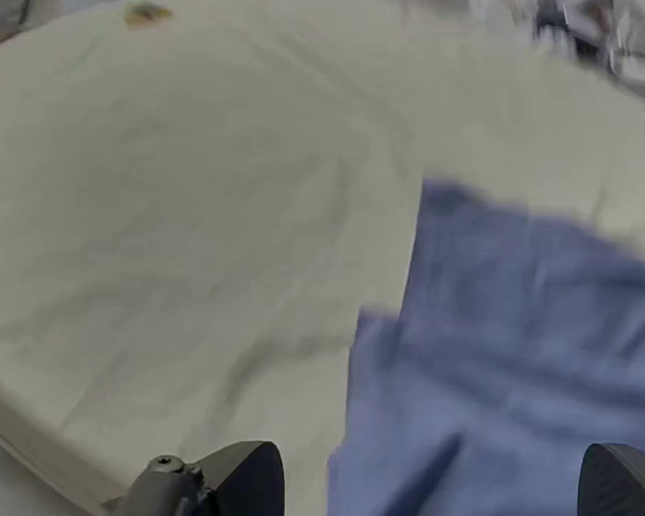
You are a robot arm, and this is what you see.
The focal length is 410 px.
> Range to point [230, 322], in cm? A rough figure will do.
Its depth is about 23 cm.
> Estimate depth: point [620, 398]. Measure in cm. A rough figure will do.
Roughly 21 cm from the viewpoint.
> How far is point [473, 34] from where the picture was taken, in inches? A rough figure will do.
The camera is 30 in from point [473, 34].
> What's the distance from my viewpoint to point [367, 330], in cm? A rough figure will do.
I'd say 23 cm.
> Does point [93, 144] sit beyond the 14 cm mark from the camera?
Yes
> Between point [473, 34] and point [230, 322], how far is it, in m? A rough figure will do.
Somewhere around 0.83 m.
